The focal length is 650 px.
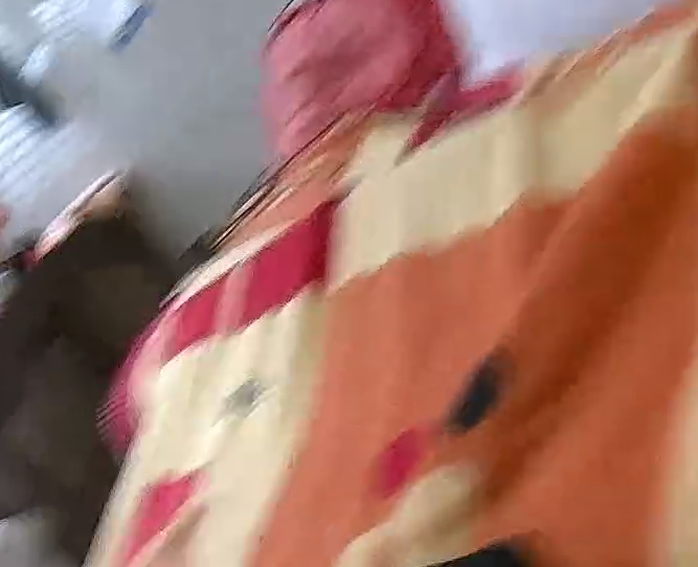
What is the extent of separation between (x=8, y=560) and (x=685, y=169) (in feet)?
5.48

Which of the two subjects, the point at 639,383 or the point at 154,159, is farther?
the point at 154,159

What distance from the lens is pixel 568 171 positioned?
283 mm

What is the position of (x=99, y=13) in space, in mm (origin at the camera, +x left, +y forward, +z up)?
(727, 1610, 787)

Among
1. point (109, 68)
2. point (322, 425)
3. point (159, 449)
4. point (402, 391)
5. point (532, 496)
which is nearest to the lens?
point (532, 496)

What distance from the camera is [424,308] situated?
307 mm

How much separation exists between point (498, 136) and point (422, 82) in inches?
23.07

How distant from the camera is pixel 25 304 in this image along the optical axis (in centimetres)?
172.0

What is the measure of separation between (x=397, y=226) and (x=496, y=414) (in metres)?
0.17

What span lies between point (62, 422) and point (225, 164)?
126.8cm

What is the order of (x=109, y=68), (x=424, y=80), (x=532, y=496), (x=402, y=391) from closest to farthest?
(x=532, y=496), (x=402, y=391), (x=424, y=80), (x=109, y=68)

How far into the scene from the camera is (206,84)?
1.63 metres

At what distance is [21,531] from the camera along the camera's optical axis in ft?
4.79

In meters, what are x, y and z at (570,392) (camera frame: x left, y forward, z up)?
(-0.076, 0.209, -0.036)

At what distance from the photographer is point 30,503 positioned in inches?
62.60

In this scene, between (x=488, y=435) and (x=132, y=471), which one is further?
(x=132, y=471)

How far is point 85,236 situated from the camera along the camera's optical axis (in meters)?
1.87

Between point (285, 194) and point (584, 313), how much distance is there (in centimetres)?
75.7

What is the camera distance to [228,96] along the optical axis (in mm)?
1628

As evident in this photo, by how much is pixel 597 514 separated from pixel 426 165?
0.25m

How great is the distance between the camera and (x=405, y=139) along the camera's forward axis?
2.681 feet

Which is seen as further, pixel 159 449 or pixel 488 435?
pixel 159 449

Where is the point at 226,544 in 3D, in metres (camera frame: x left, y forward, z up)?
(0.068, 0.309, -0.128)
